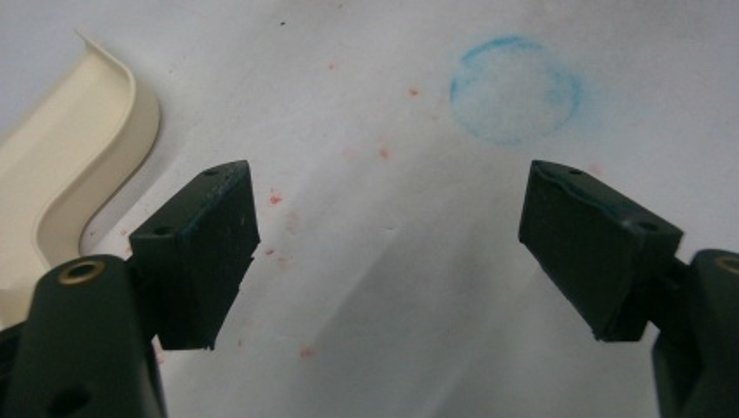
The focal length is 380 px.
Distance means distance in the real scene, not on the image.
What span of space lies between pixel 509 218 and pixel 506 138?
0.03m

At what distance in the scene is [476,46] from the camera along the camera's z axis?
0.15 metres

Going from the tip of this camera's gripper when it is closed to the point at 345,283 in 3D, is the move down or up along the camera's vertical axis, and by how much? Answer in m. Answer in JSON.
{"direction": "down", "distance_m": 0.029}

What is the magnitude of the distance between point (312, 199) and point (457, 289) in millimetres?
62

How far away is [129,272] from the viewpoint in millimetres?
71

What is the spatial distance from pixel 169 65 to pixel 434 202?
161 millimetres

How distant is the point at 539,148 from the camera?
0.420ft

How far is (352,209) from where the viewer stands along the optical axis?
137 millimetres

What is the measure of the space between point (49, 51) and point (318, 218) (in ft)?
0.74

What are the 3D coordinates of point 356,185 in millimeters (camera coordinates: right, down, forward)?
(-5, -9, 141)

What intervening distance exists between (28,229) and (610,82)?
25.3 centimetres

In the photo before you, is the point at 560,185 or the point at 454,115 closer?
the point at 560,185

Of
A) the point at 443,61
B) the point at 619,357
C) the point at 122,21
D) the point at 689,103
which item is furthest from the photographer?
the point at 122,21

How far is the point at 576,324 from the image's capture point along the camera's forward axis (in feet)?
0.35

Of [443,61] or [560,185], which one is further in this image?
[443,61]

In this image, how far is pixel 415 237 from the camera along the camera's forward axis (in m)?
0.13

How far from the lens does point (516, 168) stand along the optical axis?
0.13m

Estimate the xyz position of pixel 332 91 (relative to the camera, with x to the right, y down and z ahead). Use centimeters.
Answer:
(-1.6, -5.0, 16.1)

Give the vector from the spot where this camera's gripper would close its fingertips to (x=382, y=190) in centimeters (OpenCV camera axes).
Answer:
(0.0, -0.2, 2.9)

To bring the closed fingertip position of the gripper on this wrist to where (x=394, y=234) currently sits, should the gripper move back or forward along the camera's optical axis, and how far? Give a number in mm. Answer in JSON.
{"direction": "forward", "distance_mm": 22}

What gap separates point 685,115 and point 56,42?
32.7 centimetres

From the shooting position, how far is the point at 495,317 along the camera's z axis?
0.11 metres

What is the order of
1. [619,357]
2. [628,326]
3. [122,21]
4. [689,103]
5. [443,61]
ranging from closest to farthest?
[628,326] < [619,357] < [689,103] < [443,61] < [122,21]

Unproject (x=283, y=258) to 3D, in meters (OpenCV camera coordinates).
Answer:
(-0.031, 0.018, 0.136)

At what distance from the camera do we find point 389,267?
12.6 centimetres

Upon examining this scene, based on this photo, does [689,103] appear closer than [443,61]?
Yes

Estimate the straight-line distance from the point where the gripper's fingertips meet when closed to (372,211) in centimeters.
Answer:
2.8
